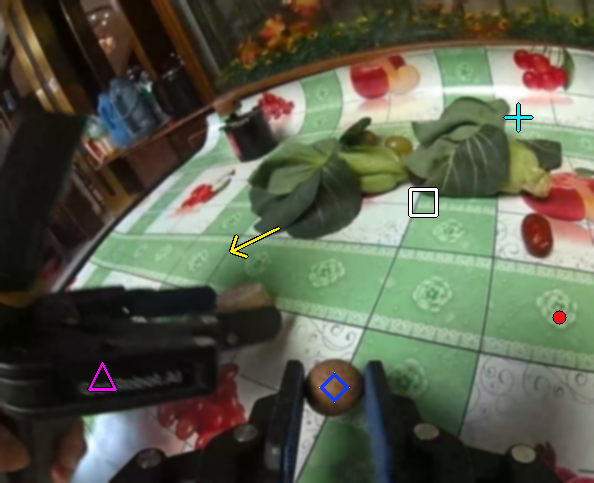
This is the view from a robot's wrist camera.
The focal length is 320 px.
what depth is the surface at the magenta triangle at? 79 mm
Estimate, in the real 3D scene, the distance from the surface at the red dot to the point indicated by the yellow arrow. 236 mm
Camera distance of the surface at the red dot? 115 mm
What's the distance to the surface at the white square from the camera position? 220 mm
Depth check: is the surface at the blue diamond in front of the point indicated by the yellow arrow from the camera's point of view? yes
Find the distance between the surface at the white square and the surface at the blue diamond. 162 mm
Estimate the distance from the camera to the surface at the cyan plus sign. 263 mm
